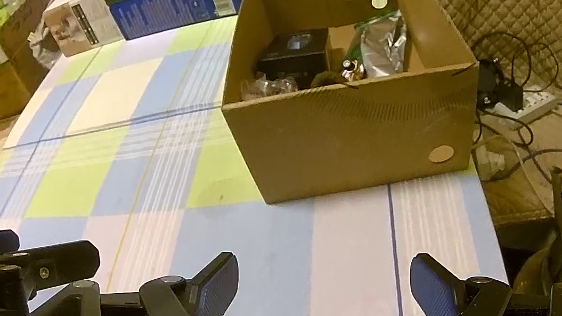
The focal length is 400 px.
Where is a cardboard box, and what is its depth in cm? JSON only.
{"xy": [400, 127], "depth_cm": 33.7}
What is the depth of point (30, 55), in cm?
118.6
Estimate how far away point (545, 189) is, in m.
0.707
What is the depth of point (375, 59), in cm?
46.2
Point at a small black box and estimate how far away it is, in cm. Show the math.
Pixel: (299, 55)
Edges: (260, 59), (328, 59)
Size in pixels = 328 - 260 = 68 px
Real size ≈ 7.9 cm
Depth = focal length × real size / size in pixels = 400 × 7.9 / 68 = 46.5 cm
